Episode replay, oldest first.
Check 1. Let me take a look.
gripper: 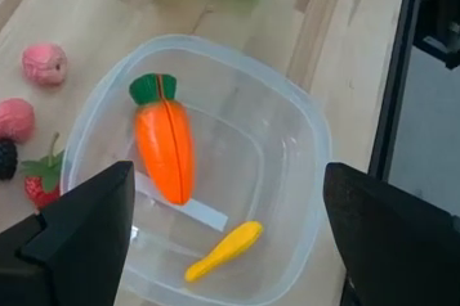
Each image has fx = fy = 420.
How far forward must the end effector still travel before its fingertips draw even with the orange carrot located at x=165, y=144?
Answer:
15.6 centimetres
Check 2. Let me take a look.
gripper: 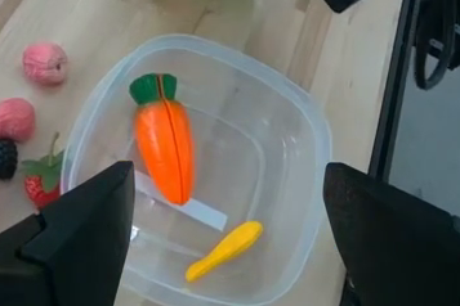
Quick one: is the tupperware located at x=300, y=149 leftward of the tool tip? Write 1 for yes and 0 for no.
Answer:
0
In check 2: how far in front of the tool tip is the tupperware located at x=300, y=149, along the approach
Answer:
21.8 centimetres
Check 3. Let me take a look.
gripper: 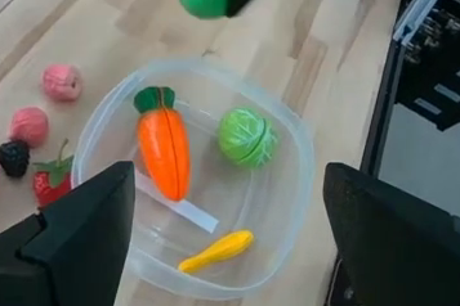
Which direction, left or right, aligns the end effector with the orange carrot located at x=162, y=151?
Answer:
left
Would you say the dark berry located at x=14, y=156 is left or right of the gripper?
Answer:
left
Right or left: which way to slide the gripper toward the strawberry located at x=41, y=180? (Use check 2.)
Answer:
left
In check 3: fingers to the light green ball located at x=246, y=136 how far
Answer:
22.5 centimetres
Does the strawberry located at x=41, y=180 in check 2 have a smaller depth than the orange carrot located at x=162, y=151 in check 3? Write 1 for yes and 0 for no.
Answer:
1
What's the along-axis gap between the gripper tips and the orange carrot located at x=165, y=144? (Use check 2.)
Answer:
15.6 centimetres
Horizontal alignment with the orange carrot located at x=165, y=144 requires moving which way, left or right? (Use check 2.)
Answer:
left
